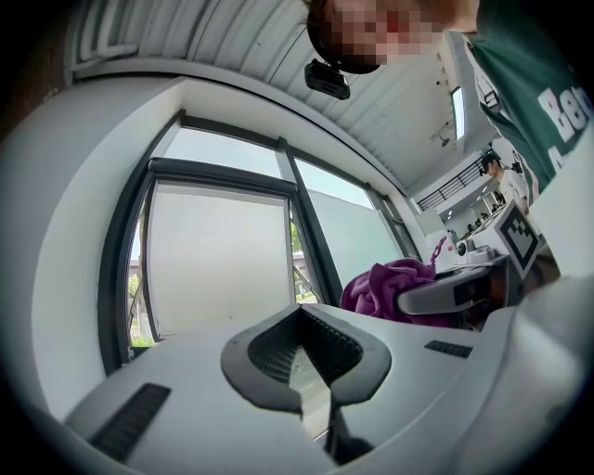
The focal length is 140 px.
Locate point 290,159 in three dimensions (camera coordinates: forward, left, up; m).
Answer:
(1.038, 0.062, 0.617)

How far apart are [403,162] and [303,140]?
2393 mm

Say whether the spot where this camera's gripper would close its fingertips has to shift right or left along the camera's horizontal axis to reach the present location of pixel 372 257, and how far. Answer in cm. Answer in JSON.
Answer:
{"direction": "right", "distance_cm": 72.4}

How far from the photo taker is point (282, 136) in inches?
46.62

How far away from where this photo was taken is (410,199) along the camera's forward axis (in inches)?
131.55

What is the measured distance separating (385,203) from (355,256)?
221.4 cm

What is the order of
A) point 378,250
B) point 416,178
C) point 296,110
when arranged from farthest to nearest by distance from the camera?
point 416,178, point 378,250, point 296,110

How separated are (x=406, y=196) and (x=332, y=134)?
3.162 metres

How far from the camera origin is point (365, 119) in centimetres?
140.5

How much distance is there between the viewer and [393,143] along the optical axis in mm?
1808

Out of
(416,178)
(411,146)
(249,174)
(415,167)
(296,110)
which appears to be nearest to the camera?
(249,174)

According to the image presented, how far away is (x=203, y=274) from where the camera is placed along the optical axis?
0.576m

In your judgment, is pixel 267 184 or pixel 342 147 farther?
pixel 342 147

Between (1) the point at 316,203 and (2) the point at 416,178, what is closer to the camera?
(1) the point at 316,203

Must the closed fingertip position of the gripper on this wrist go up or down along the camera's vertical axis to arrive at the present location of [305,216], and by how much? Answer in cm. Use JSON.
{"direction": "up", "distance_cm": 17.0}

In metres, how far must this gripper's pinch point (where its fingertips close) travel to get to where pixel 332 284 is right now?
0.612

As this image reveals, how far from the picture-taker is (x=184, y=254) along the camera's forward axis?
1.786 feet

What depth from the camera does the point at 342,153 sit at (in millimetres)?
1528

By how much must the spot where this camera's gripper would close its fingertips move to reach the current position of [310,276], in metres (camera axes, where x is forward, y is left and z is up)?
(0.621, -0.059, -0.160)

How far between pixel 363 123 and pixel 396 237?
1.673 meters

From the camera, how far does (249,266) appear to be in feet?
2.337

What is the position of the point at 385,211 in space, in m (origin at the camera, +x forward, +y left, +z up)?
(2.006, -1.397, 0.400)

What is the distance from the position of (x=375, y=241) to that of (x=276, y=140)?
4.894 feet

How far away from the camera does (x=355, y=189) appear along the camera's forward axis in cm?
194.1

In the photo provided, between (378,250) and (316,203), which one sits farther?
(378,250)

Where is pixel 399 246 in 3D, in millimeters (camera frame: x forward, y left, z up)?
(1784, -1482, -149)

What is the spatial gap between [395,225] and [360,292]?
2714 mm
